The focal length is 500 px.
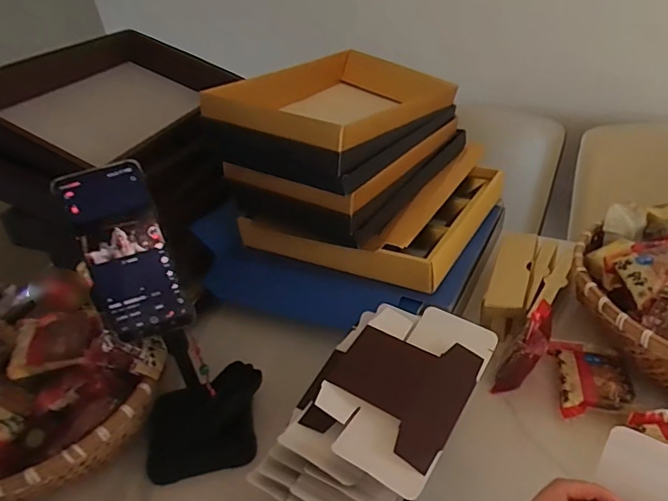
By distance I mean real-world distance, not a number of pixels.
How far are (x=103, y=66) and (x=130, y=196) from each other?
85.4cm

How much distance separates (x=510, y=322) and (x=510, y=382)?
0.099 meters

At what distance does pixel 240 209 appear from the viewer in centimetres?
78.3

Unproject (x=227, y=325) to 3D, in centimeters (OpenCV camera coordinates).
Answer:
(-16.9, 11.9, 78.3)

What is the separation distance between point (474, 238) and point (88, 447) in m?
0.585

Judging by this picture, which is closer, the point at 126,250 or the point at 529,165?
the point at 126,250

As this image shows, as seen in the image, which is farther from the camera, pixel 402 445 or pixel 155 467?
pixel 155 467

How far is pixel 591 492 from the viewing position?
0.366m

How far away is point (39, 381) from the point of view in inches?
22.49

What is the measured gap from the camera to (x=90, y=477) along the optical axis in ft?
1.893

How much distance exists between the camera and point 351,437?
45.3 cm

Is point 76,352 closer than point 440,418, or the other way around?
point 440,418

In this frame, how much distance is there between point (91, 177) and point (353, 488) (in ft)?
1.148

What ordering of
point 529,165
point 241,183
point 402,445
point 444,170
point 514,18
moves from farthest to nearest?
point 514,18
point 529,165
point 444,170
point 241,183
point 402,445

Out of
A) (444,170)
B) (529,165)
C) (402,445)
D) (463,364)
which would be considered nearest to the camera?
(402,445)

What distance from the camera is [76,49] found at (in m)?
1.034

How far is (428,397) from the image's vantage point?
1.572ft

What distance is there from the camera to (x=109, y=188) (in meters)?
0.440

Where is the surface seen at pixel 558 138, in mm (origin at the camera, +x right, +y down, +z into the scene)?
(478, -238, 1060)

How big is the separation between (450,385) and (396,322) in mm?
90

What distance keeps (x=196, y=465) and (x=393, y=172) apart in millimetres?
458

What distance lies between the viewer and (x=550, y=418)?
576 mm

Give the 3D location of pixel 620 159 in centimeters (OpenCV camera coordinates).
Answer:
(56.9, -18.1, 99.0)
